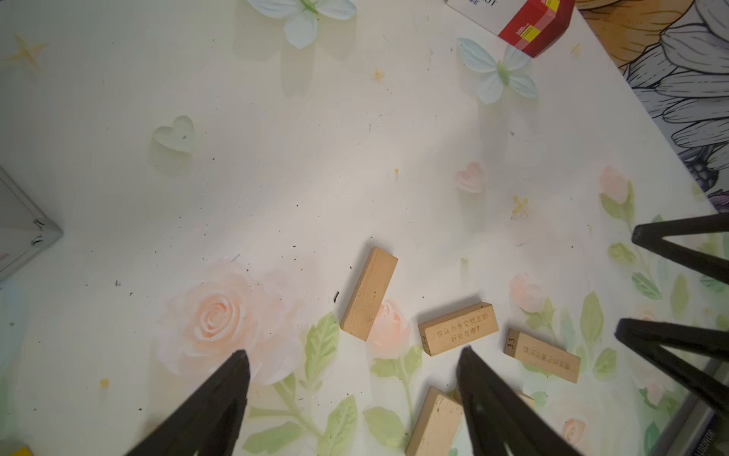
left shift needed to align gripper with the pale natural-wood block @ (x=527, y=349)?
Nope.
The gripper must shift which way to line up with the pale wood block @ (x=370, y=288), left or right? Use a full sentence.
Relative to the end effector, the pale wood block @ (x=370, y=288) falls on the right.
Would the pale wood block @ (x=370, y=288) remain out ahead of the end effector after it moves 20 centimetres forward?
Nope.
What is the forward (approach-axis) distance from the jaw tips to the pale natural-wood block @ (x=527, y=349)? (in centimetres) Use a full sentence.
Along where the gripper points, the separation between its tips and the pale natural-wood block @ (x=527, y=349) is 11 centimetres.
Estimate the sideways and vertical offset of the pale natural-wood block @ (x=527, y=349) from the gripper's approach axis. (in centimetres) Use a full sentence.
The gripper should go 17 centimetres to the right and 13 centimetres down.
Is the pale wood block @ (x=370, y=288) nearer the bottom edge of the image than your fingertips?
Nope.
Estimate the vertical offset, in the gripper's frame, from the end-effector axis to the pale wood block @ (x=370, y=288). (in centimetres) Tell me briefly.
You'd move 7 centimetres down.
